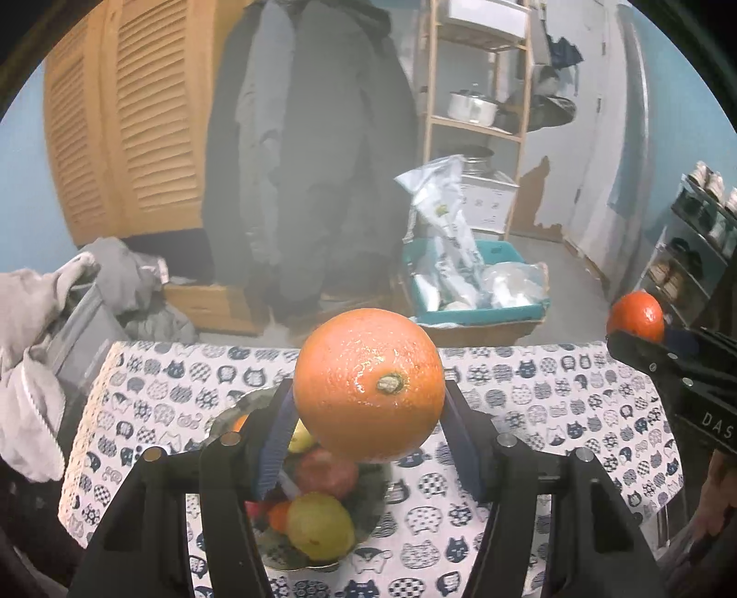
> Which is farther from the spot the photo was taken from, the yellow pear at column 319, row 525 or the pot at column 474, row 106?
the pot
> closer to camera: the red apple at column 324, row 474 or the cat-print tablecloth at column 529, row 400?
the red apple
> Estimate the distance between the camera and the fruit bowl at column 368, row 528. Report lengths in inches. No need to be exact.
9 in
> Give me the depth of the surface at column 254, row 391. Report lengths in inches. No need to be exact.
14 in
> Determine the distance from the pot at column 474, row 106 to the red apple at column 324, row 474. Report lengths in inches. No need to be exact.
34 in
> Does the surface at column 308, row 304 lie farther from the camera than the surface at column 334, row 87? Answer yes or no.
yes
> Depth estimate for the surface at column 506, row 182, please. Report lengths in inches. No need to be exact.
28 in
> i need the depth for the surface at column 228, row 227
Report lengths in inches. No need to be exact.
22 in
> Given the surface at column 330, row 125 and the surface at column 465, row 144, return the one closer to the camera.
the surface at column 330, row 125
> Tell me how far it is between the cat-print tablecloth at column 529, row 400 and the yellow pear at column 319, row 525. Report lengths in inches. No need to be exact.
15 in
